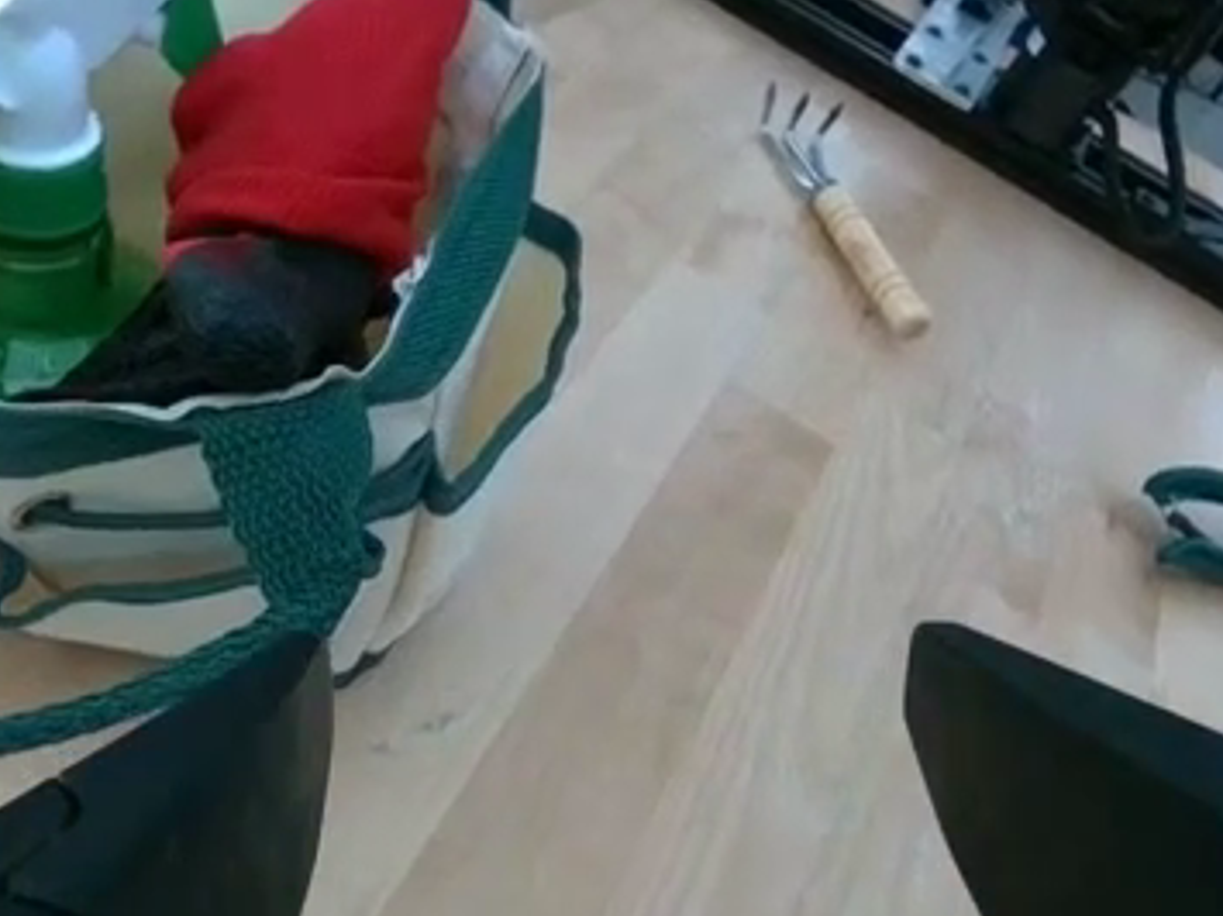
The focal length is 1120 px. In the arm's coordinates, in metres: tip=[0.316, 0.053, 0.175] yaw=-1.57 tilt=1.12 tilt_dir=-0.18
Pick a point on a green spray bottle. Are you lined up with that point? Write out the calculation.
Green spray bottle: at (56, 170)
Spot straight below the gripper: below the image
Error right in the image: about -0.083 m
Error up in the image: about 0.130 m
Image right, in the arm's axes = (cos(yaw), sin(yaw)) = (cos(-1.57), sin(-1.57)) = (0.001, -1.000)
Image up, in the arm's axes = (-sin(yaw), cos(yaw)) = (1.000, 0.001)
Move = error right * image right + error up * image up = -0.083 * (0.001, -1.000) + 0.130 * (1.000, 0.001) = (0.130, 0.083) m
Goal = tip + move = (0.316, 0.053) + (0.130, 0.083) = (0.446, 0.136) m
Length of the move = sqrt(0.130^2 + 0.083^2) = 0.154 m
Lined up (within 0.02 m)? 0.154 >= 0.02, so no
